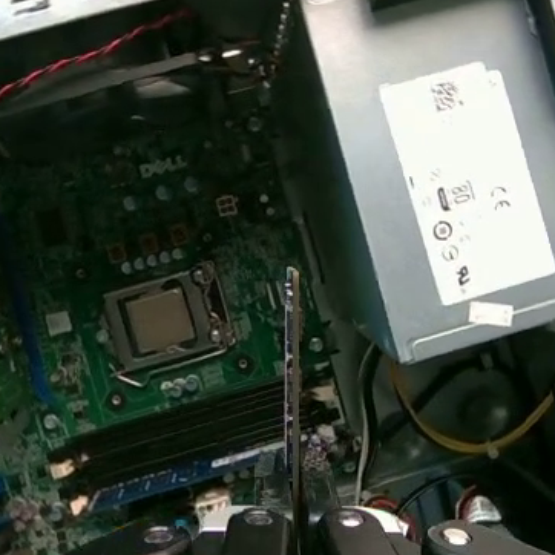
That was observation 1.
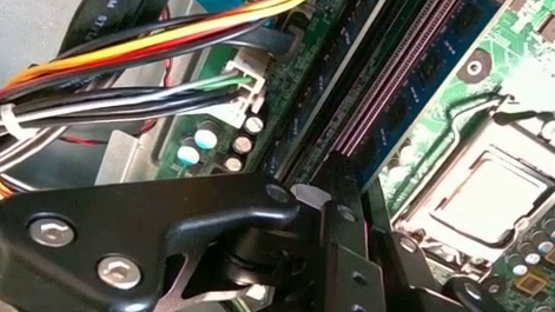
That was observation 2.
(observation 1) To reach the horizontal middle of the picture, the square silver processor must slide right.
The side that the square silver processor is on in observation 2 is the right.
